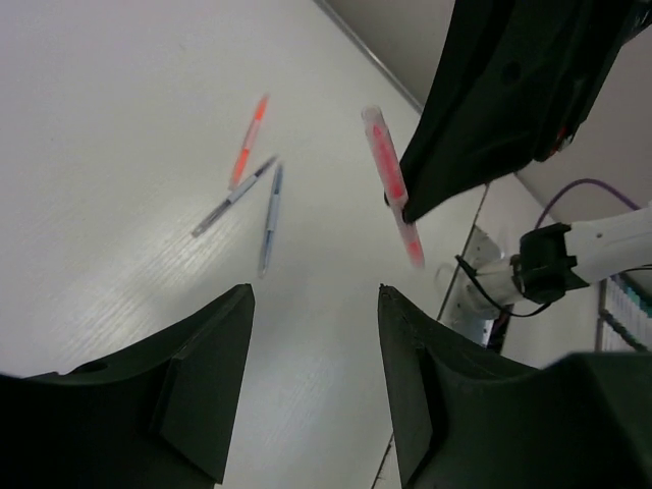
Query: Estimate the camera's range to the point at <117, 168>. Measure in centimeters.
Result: 39
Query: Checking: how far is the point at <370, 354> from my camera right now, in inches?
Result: 19
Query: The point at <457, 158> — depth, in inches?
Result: 7
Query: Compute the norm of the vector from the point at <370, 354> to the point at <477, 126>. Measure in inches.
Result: 14
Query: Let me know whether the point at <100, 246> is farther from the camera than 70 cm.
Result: nope
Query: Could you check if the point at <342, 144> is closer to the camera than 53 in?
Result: yep
